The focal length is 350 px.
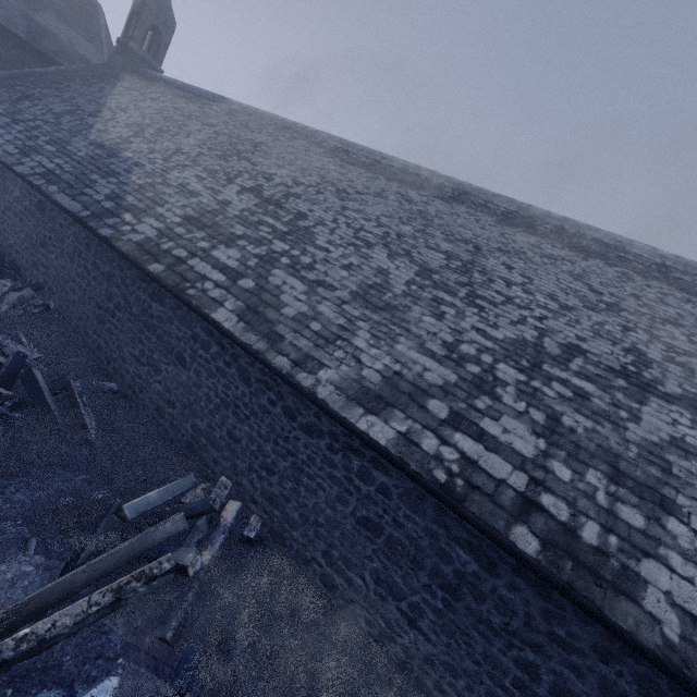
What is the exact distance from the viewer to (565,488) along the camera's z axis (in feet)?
15.2

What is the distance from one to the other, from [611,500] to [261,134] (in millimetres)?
14936

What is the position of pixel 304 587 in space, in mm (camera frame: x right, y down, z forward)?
(-677, 3671, 5352)

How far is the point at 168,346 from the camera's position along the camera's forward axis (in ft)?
23.3

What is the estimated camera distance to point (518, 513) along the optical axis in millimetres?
4371

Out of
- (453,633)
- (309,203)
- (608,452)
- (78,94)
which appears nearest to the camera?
(453,633)

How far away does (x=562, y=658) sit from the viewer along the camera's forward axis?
4023 millimetres

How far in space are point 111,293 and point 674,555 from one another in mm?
10753

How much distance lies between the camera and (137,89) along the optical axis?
1571cm

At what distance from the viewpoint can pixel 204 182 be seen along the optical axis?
1000cm

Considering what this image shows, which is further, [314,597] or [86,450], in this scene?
[86,450]

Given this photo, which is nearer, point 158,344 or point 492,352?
point 492,352

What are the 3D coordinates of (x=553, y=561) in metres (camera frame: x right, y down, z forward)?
(2.37, 2.46, 4.02)

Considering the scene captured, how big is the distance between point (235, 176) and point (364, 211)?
4.12 metres

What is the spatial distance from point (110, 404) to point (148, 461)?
1.81 meters

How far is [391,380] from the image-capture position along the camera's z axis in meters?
5.65

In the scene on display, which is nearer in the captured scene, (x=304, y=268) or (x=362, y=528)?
(x=362, y=528)

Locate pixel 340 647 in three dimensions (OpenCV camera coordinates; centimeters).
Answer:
(-11, 399, 465)

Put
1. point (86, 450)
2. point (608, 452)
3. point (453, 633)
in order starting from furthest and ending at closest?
point (86, 450)
point (608, 452)
point (453, 633)

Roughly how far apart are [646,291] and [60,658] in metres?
11.6

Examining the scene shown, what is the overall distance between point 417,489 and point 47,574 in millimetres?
4572

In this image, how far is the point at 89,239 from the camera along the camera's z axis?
848cm

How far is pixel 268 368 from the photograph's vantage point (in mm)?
5793
